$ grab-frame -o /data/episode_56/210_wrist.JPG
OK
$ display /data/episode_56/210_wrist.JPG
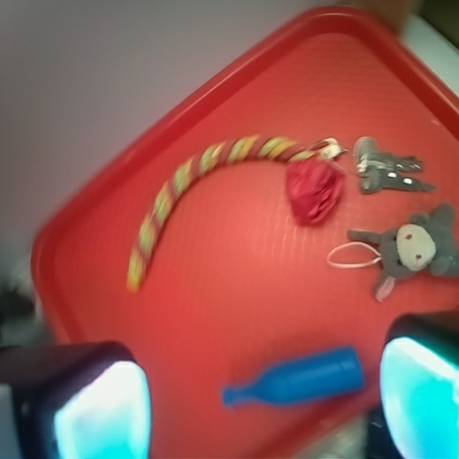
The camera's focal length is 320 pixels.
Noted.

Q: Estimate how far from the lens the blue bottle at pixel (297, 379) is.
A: 23.1 cm.
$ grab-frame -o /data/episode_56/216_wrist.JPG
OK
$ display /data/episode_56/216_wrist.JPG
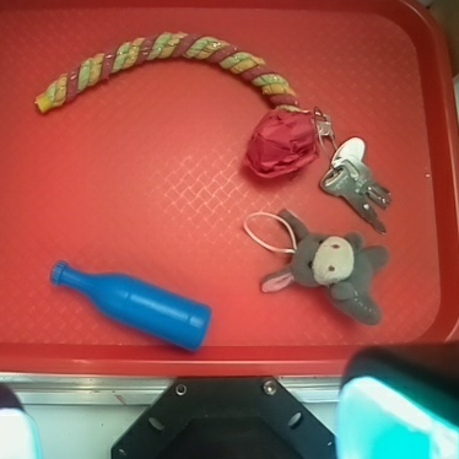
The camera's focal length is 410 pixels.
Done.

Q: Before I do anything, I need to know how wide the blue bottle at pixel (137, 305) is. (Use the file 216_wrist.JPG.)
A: 3.2 cm.
